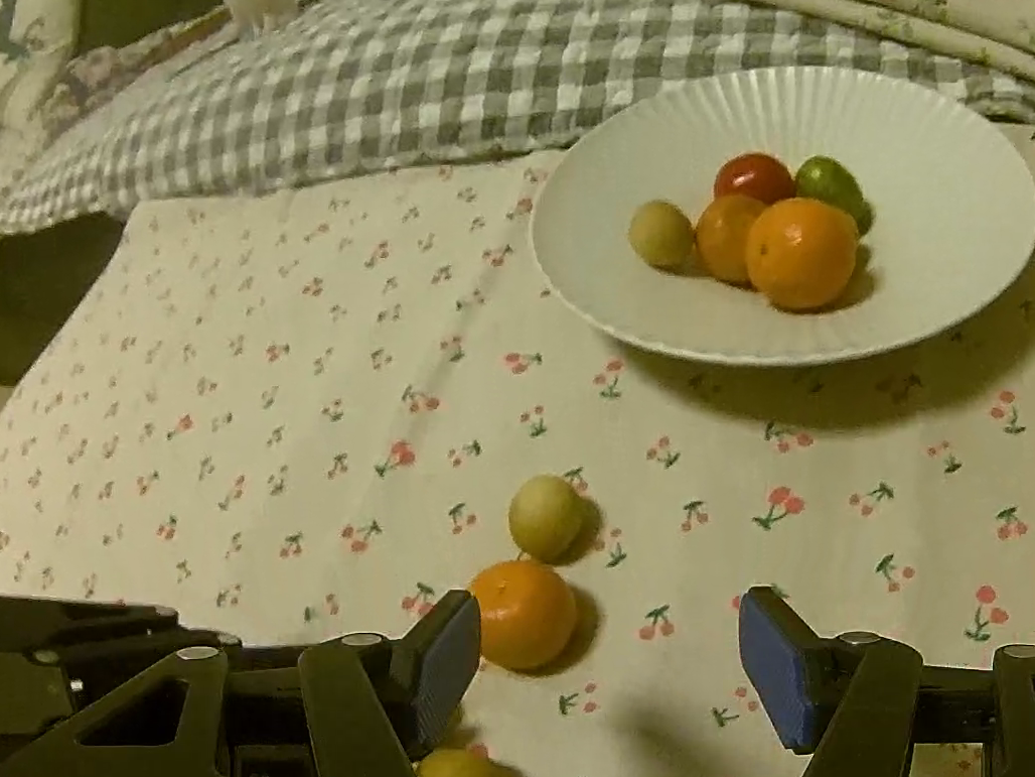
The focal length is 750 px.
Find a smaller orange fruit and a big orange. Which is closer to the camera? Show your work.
Smaller orange fruit: pixel (802, 244), depth ≈ 25.3 cm
Big orange: pixel (529, 608), depth ≈ 21.4 cm
Depths: 21.4 < 25.3
Closer to the camera: big orange
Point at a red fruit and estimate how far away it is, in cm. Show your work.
Pixel: (758, 175)
Opposite edges: (718, 172), (794, 183)
Span in the image = sqrt((794 - 718)^2 + (183 - 172)^2) = 77 px
Real span ≈ 3.3 cm
Distance = focal length * real span / span in the image = 750 * 3.3 / 77 = 32.1 cm
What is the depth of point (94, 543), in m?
0.31
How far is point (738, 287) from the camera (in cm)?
30.2
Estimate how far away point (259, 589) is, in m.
0.27
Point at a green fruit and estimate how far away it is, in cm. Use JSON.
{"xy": [825, 180], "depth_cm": 29.5}
